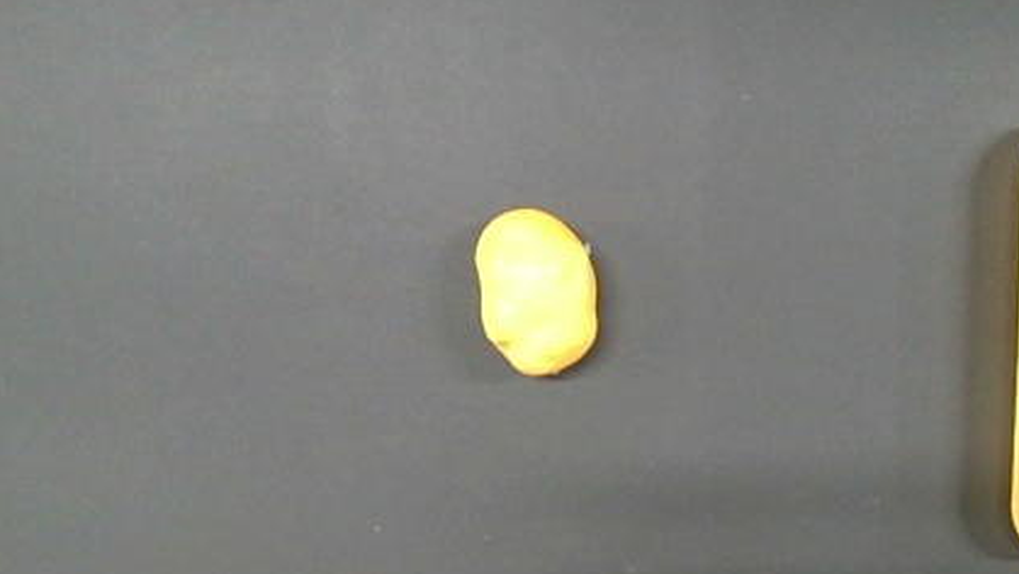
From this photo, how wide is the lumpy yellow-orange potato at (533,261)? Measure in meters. 0.062 m
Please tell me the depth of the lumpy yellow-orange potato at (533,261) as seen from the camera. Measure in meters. 0.516 m
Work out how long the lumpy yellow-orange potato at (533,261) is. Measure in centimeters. 9.3 cm
